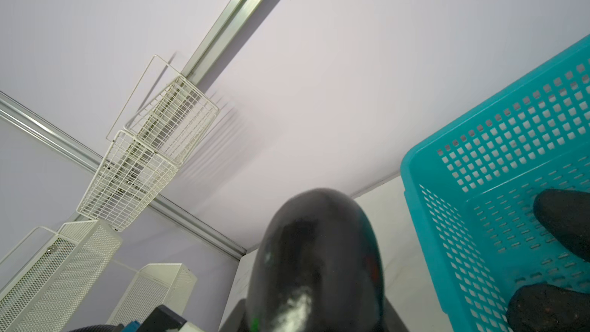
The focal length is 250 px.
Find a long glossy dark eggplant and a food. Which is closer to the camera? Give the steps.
Long glossy dark eggplant: at (314, 303), depth ≈ 6.0 cm
Food: at (579, 329), depth ≈ 19.2 cm
Comparison: 6.0 < 19.2
Closer: long glossy dark eggplant
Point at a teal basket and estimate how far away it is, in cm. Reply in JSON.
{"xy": [579, 128], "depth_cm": 29.8}
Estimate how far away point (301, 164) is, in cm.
55.6
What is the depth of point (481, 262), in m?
0.289
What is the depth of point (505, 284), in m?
0.279
